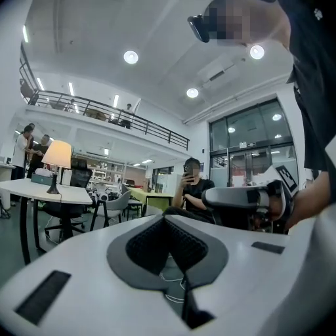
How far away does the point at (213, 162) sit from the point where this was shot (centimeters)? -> about 453.8 centimeters
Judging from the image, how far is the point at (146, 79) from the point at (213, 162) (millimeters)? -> about 4971 millimeters
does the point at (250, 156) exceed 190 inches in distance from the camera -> no
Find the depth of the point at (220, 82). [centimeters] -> about 307.2 centimeters
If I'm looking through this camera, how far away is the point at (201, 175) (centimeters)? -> about 447.4 centimeters
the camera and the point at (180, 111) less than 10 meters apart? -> yes
